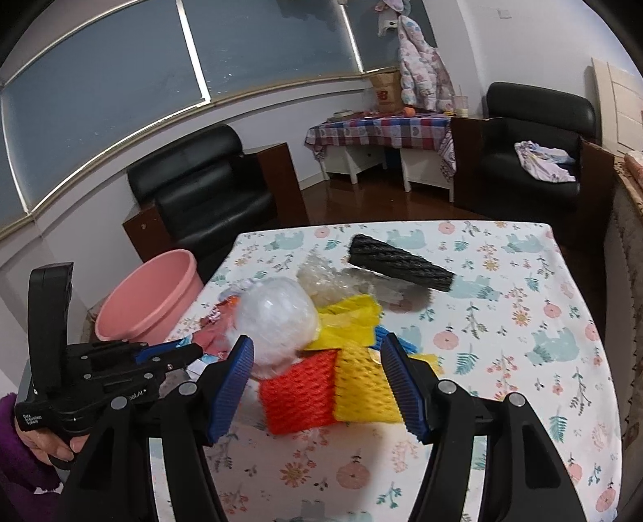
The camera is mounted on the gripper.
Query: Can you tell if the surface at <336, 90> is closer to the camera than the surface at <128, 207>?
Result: no
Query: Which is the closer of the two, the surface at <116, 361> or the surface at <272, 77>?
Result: surface at <116, 361>
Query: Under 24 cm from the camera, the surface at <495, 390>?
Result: yes
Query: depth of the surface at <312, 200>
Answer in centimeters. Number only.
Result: 194
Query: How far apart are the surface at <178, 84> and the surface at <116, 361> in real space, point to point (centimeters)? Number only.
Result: 192
